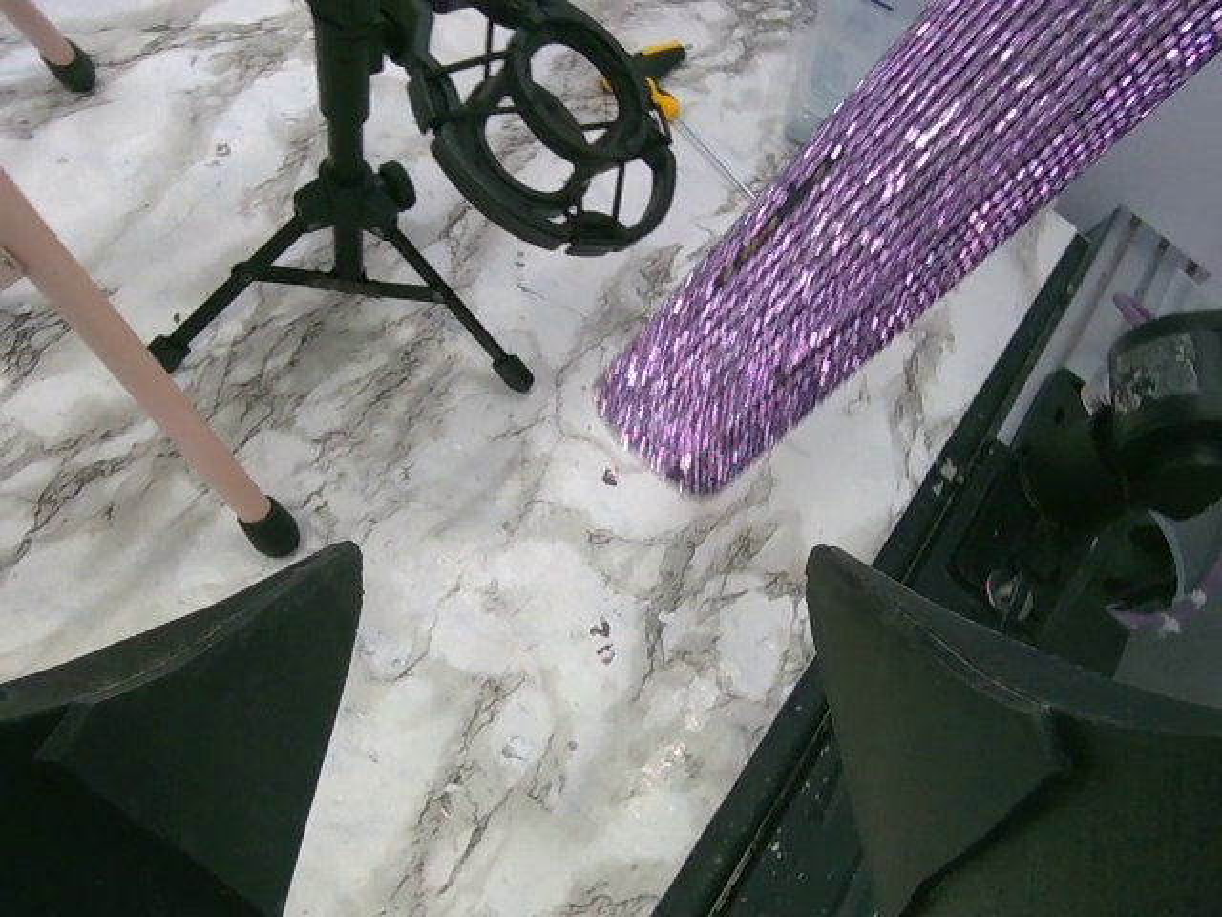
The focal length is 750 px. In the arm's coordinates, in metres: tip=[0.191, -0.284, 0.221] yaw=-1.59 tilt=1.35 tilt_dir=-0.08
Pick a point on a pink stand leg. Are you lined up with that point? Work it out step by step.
Pink stand leg: pixel (155, 390)
Going straight down, the gripper lands at: (468, 715)
Offset right in the image ≈ -0.124 m
Offset up in the image ≈ 0.087 m
Image right, in the arm's axes = (cos(yaw), sin(yaw)) = (cos(-1.59), sin(-1.59)) = (-0.019, -1.000)
Image up, in the arm's axes = (-sin(yaw), cos(yaw)) = (1.000, -0.019)
Move = offset right × image right + offset up × image up = -0.124 × (-0.019, -1.000) + 0.087 × (1.000, -0.019) = (0.089, 0.122) m
Target = tip + move = (0.191, -0.284) + (0.089, 0.122) = (0.280, -0.162) m
Distance to move = √(0.089² + 0.122²) = 0.151 m
Lined up (within 0.02 m)? 0.151 ≥ 0.02, so no
